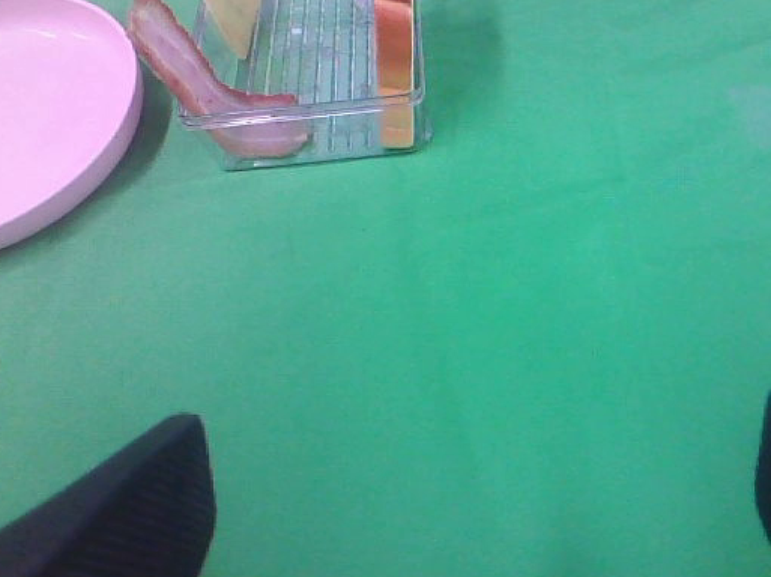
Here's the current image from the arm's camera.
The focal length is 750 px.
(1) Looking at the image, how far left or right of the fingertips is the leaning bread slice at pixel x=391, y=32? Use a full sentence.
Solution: The sideways correction needed to align the end effector with the leaning bread slice at pixel x=391, y=32 is 3.2 centimetres left.
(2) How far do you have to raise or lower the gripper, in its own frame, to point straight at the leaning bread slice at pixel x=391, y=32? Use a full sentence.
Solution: The gripper's vertical error to the leaning bread slice at pixel x=391, y=32, expressed in its own frame, is 4.5 centimetres up.
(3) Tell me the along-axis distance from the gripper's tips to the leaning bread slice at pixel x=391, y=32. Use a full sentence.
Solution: Counting only the direction the gripper points, the leaning bread slice at pixel x=391, y=32 is ahead of the jaw tips by 28.1 centimetres.
